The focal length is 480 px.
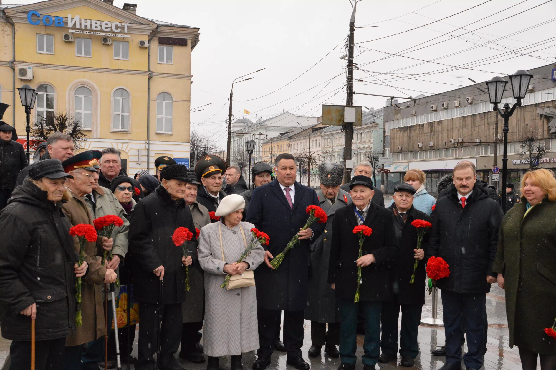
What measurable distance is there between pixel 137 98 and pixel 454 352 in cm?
3057

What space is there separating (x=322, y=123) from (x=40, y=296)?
1177 cm

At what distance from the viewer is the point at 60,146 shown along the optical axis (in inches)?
207

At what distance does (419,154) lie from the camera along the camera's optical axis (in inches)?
2314

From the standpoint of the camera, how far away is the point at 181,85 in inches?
1314

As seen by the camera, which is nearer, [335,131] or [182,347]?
[182,347]

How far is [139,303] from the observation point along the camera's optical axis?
498cm

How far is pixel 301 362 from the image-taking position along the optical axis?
5.24 meters

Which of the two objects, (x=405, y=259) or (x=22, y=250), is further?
(x=405, y=259)

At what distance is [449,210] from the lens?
544cm

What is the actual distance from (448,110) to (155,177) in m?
51.4

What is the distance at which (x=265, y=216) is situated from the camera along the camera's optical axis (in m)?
5.53

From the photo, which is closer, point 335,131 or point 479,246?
point 479,246

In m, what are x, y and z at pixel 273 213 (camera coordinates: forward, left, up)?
(5.50, 0.05, -0.33)

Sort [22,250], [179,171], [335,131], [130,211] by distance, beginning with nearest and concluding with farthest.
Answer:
[22,250] < [179,171] < [130,211] < [335,131]

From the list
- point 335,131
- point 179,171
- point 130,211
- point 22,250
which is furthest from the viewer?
point 335,131

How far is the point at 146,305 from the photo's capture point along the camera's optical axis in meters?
4.92

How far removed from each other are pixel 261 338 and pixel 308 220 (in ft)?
4.60

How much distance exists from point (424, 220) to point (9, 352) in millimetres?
4604

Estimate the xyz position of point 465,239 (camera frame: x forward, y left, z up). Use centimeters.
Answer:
(526, -204, -59)

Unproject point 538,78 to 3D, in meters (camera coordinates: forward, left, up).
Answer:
(41.50, -22.44, 9.18)

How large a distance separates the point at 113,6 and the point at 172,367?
30.8m

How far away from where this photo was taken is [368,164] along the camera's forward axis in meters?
6.70
